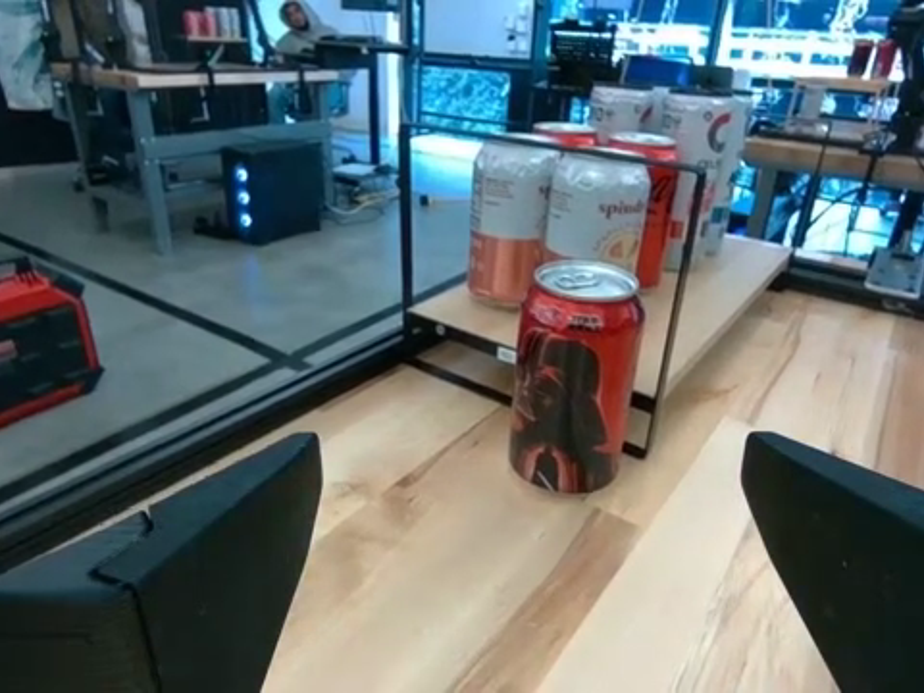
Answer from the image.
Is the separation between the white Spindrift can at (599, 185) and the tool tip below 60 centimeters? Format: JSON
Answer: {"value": true}
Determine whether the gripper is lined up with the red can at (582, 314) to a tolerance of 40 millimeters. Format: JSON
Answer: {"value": false}
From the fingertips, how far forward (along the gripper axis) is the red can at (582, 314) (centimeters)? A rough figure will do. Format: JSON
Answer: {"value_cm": 19}
